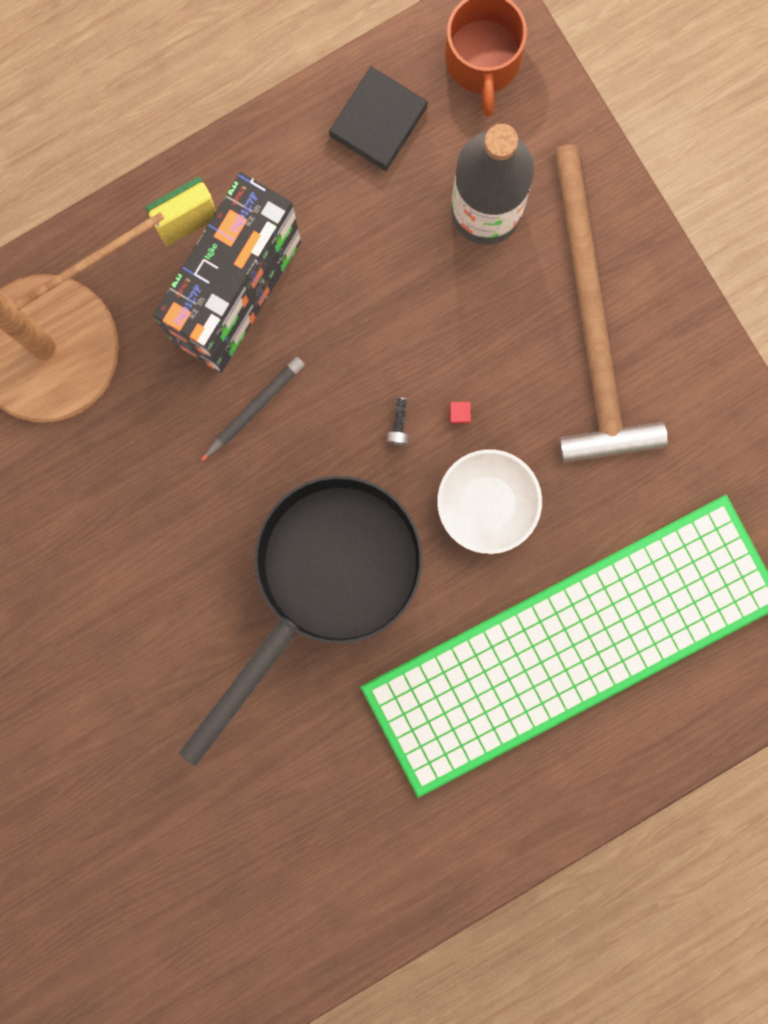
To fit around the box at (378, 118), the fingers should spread 0.07 m.
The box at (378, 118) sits 2.16 m from the camera.
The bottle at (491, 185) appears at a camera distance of 1.96 m.
